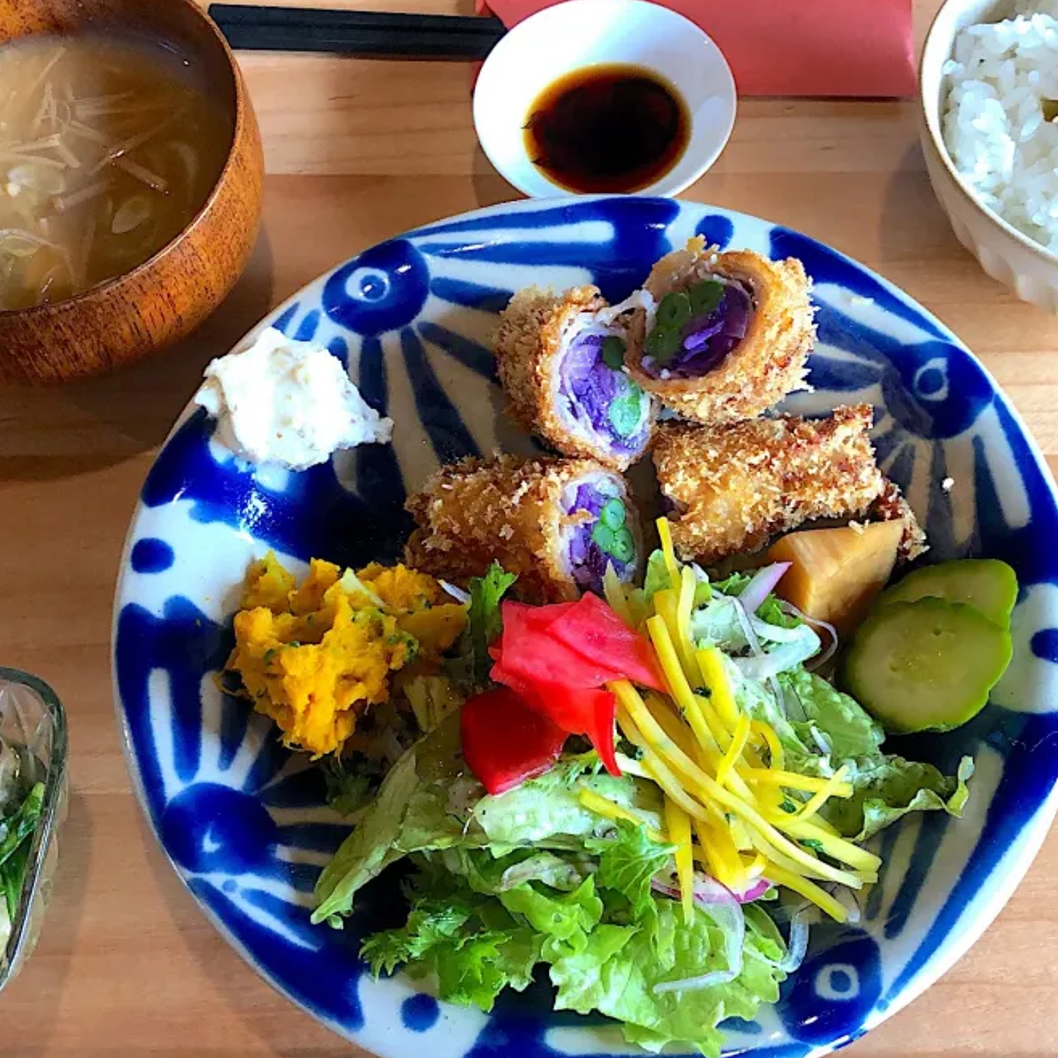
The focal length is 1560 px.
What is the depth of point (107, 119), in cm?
40.4
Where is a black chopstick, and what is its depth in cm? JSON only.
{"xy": [355, 31], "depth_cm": 46.8}
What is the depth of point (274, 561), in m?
0.383
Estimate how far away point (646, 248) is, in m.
0.402
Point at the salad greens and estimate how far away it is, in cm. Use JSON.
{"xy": [622, 831], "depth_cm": 34.1}
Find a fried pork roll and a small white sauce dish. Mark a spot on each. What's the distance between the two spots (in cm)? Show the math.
Fried pork roll: pixel (770, 480), depth ≈ 39.1 cm
Small white sauce dish: pixel (601, 45), depth ≈ 45.4 cm
Gap in the image plane ≈ 13.3 cm
Depth gap = 45.4 − 39.1 = 6.3 cm
Total distance = √(gap in the image plane² + depth gap²) = √(13.3² + 6.3²) = 14.7 cm
